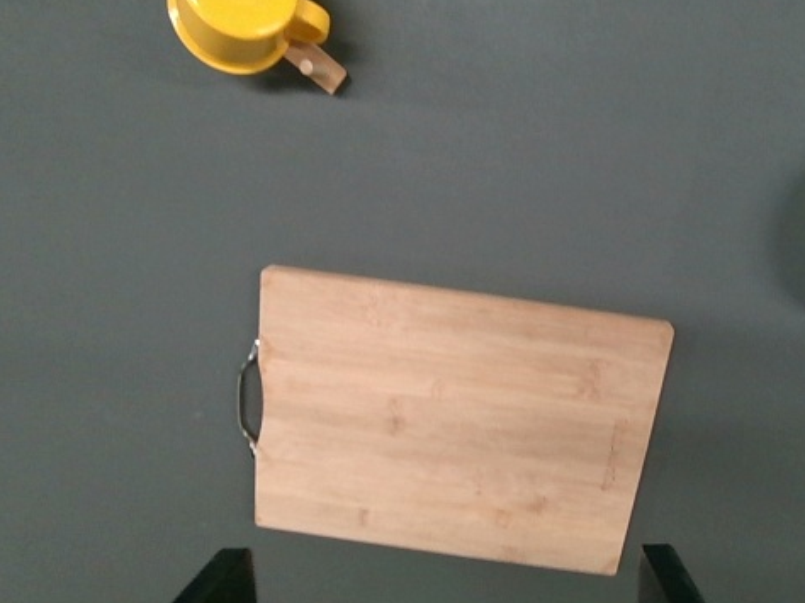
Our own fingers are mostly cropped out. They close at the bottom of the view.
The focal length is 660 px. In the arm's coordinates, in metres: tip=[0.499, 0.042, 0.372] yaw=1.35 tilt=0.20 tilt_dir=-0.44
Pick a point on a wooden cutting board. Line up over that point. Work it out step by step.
Wooden cutting board: at (454, 418)
Spot straight below the gripper: (498, 284)
Gap right in the picture ~ -0.038 m
Gap up in the picture ~ -0.112 m
Picture right, in the arm's axes = (cos(yaw), sin(yaw)) = (cos(1.35), sin(1.35)) = (0.219, 0.976)
Picture up, in the arm's axes = (-sin(yaw), cos(yaw)) = (-0.976, 0.219)
Move = gap right * picture right + gap up * picture up = -0.038 * (0.219, 0.976) + (-0.112) * (-0.976, 0.219) = (0.101, -0.062) m
Target = tip + move = (0.499, 0.042) + (0.101, -0.062) = (0.600, -0.020) m
Distance to move = sqrt(0.101**2 + (-0.062)**2) = 0.119 m
Lined up before moving (within 0.02 m)? 0.119 >= 0.02, so no
